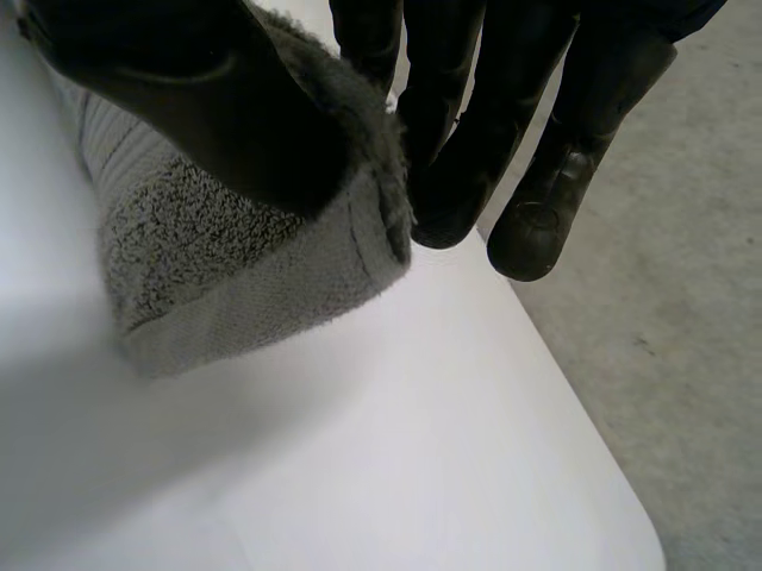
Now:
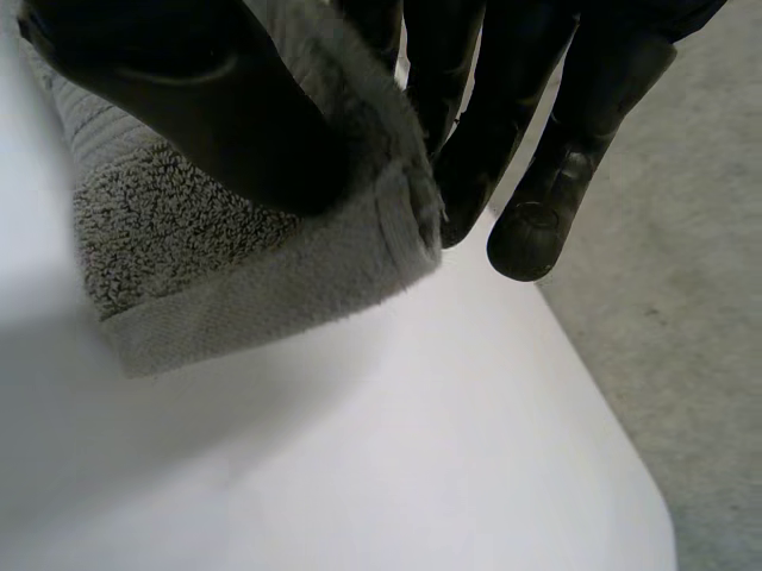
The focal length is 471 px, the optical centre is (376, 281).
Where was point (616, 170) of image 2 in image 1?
[604, 203]
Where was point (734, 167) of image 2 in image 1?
[717, 201]
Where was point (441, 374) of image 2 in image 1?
[427, 408]
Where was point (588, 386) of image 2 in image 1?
[579, 414]
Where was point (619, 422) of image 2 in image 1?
[610, 451]
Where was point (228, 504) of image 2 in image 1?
[210, 547]
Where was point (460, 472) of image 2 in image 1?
[443, 508]
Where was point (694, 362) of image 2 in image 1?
[683, 392]
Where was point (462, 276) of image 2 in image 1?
[451, 308]
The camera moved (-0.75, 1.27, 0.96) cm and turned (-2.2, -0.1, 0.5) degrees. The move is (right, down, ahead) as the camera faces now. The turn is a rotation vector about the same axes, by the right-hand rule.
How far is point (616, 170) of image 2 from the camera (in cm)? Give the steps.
Match in image 1: (604, 203)
Lens distortion: small
With the camera's turn undone = (604, 203) rotated by (2.2, 0.1, -0.5) degrees = (606, 182)
Shift in y = 182 - 170 = 12 px
Pixels from centre = 182 - 281 = -99 px
Depth = (focal length * move down - pixels from centre * move ahead) / shift = (471 * 1.27 - (-99) * 0.96) / 12 = (598.17 - (-95.04)) / 12 = 693.21 / 12 = 57.8 cm
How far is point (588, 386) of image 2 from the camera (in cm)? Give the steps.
Match in image 1: (579, 414)
Lens distortion: small
With the camera's turn undone = (579, 414) rotated by (2.2, 0.1, -0.5) degrees = (579, 393)
Shift in x = 579 - 588 = -9 px, too small to triangulate
Depth by eye ≈ 59.7 cm
